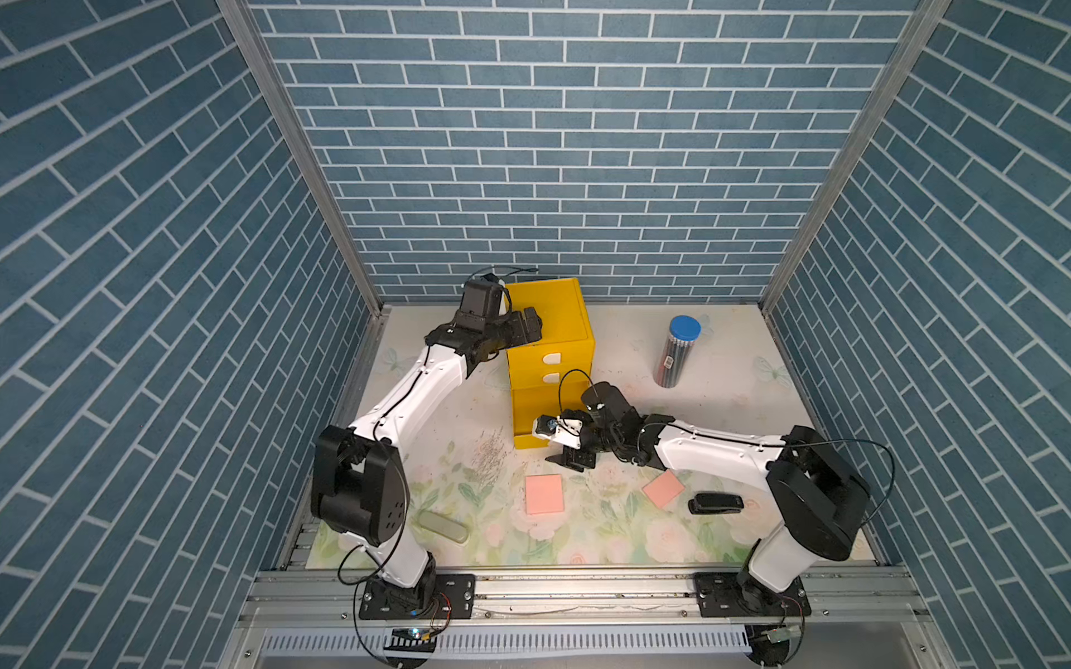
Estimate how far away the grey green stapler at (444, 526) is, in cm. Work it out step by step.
Actual size ≈ 11.0 cm
Opposite edges: (419, 516), (469, 535)
Size in the image = √((469 − 419)² + (535 − 516)²) = 53 px
Focal length ≈ 410 px
Distance from the camera = focal length × actual size ÷ size in the image = 410 × 11.0 ÷ 53 = 85.1 cm
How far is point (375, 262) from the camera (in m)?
1.149
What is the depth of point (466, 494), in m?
0.879
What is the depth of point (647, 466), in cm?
65.8
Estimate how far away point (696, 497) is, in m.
0.846
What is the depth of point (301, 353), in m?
0.912
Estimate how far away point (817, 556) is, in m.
0.488
